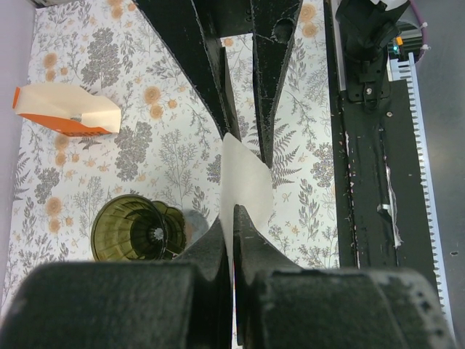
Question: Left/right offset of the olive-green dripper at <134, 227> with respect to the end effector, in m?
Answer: Left: 0.141 metres

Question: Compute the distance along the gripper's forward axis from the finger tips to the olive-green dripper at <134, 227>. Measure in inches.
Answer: Around 4.8 inches

